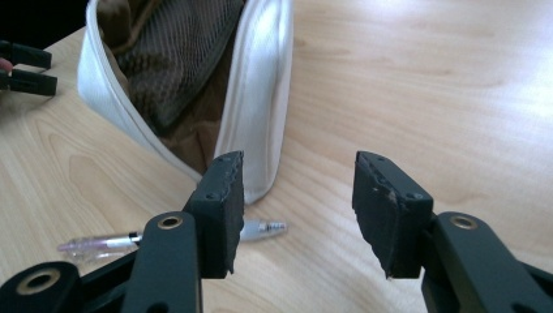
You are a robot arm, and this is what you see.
### Say the depth of the pen at (111, 243). Measure in centimetres. Just the number.
17.6

### For this image, determine the depth of point (414, 150). Measure in centimetres. Just the number.
17.4

### From where the camera stands, is point (301, 185) or point (243, 90) closer?
point (243, 90)

### How far is point (291, 194) from me, looking through this camera? Measure in centimetres. Just the number.
17.5

### point (453, 119) or point (363, 93) nearer to camera
point (453, 119)

### Depth reading at point (368, 132)? Measure in centimetres. Just the number.
19.2

